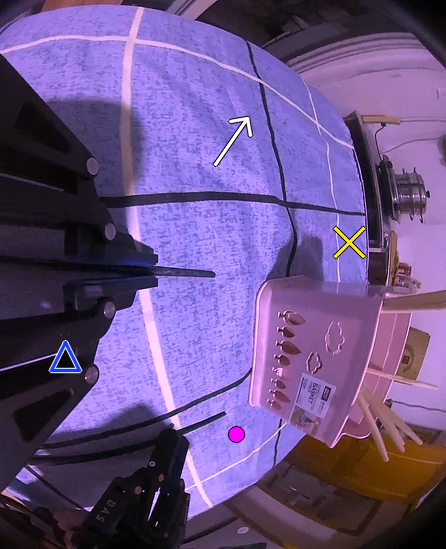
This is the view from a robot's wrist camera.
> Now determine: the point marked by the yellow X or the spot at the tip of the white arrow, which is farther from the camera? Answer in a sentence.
Of the point marked by the yellow X and the spot at the tip of the white arrow, the more distant from the viewpoint is the point marked by the yellow X.
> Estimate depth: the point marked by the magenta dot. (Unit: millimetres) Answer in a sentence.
The camera sees the point marked by the magenta dot at a depth of 194 mm.
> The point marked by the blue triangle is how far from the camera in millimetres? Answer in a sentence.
Seen from the camera, the point marked by the blue triangle lies at a depth of 62 mm.
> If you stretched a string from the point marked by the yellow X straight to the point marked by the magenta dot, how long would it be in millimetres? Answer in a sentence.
The actual distance between the point marked by the yellow X and the point marked by the magenta dot is close to 360 mm.
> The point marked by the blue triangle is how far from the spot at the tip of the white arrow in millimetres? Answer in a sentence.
The vector from the spot at the tip of the white arrow to the point marked by the blue triangle has a length of 224 mm.
